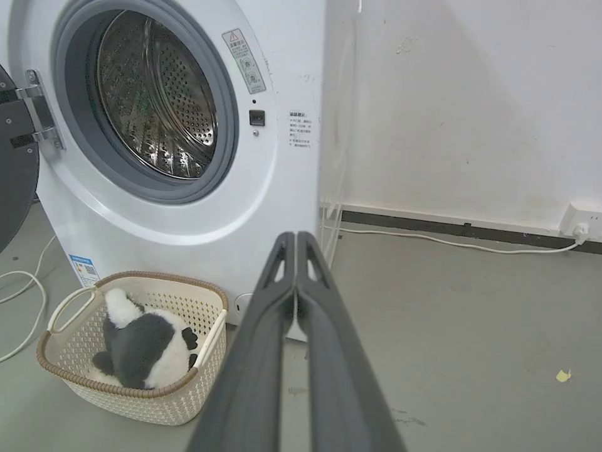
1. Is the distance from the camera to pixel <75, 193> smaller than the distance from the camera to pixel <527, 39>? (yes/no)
Yes
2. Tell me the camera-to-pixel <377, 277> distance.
About 864 millimeters
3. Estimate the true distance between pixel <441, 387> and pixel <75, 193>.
About 815 millimeters
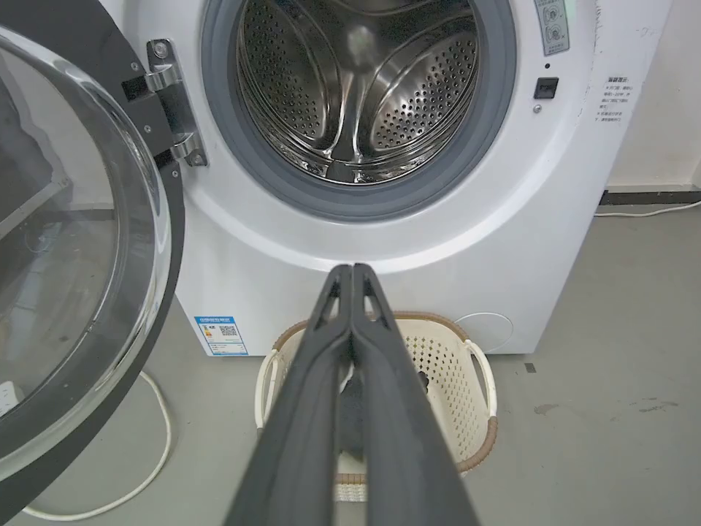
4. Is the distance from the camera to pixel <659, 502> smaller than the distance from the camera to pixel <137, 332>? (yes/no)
No
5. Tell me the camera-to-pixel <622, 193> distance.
About 988 millimeters
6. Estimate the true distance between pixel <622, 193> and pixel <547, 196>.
About 791 millimeters
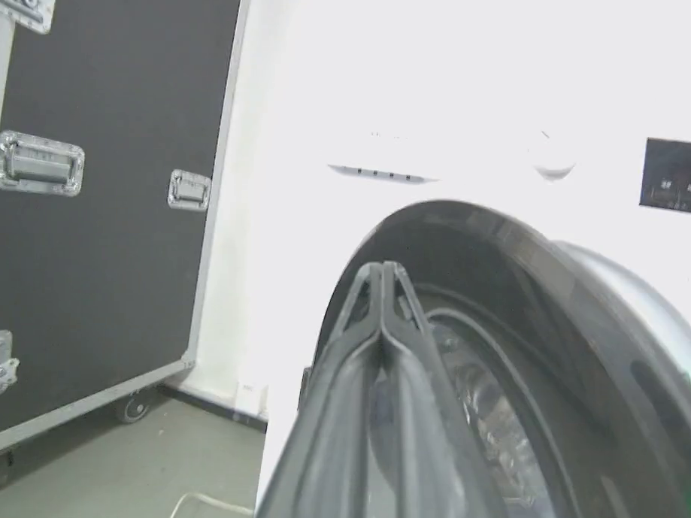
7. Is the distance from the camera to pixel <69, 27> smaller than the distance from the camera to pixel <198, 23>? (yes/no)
Yes
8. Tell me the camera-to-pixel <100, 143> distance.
About 857 millimeters
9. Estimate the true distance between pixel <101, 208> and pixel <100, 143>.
About 146 millimeters
